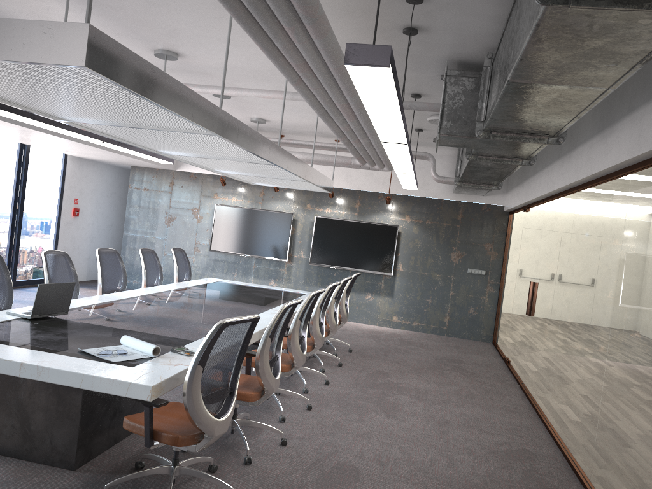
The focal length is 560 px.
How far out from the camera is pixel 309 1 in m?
2.81

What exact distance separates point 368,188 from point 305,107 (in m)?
3.33

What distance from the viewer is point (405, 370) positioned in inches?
292

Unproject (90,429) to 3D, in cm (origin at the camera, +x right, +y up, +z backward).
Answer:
(-153, -120, -367)

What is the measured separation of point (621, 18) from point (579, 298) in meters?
3.40

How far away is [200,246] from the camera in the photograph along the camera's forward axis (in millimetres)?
11434

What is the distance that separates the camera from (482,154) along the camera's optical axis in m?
5.84

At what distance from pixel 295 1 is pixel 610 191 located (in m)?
3.17

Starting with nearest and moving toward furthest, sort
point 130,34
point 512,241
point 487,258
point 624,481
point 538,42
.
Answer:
point 538,42 < point 624,481 < point 130,34 < point 512,241 < point 487,258

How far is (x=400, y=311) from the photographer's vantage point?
10.7 metres

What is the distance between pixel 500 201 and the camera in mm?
10387

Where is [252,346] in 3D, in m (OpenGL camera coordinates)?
(-0.96, -1.33, -7.40)

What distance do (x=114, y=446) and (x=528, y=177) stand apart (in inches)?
253

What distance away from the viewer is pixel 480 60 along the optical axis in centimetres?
497

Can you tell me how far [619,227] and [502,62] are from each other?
63.4 inches

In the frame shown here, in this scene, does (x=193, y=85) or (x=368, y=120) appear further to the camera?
(x=193, y=85)

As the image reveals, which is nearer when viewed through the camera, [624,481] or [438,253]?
[624,481]

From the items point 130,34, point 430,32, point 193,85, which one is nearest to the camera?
point 430,32

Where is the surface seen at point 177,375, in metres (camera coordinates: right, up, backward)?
(-0.88, -0.78, -3.37)

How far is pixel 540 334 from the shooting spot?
6546mm

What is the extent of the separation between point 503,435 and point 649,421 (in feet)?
6.85

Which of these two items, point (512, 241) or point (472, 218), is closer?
point (512, 241)

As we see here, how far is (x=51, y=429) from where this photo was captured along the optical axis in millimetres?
3578
